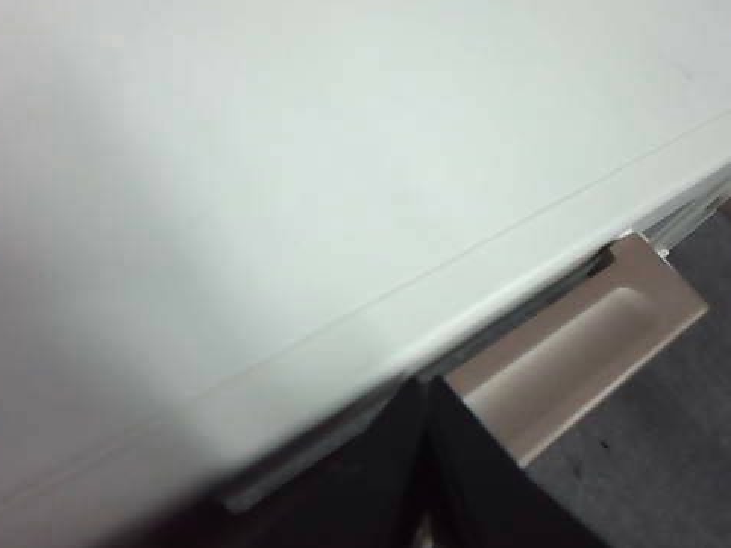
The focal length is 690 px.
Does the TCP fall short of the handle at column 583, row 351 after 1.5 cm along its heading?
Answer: Yes
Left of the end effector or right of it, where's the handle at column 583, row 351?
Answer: Right, that's it.
